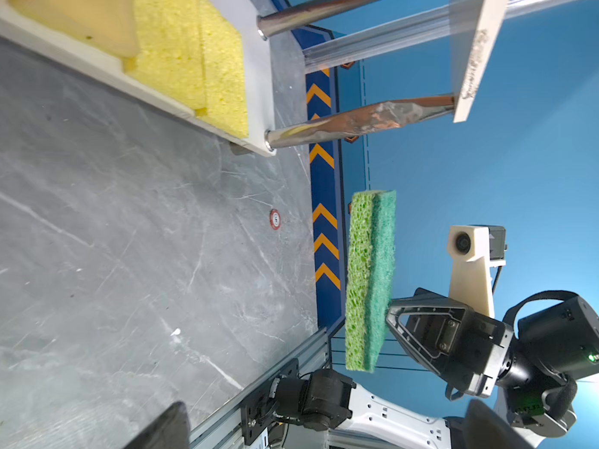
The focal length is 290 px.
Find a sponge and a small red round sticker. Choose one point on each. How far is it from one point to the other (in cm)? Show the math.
Sponge: pixel (371, 256), depth ≈ 18.1 cm
Small red round sticker: pixel (273, 213), depth ≈ 58.8 cm
Offset in the image plane ≈ 15.7 cm
Depth offset = 58.8 - 18.1 = 40.7 cm
Straight-line distance = √(offset in the image plane² + depth offset²) = √(15.7² + 40.7²) = 43.6 cm
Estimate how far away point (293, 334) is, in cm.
65.4
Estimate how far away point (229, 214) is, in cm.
45.8
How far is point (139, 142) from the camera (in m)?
0.317
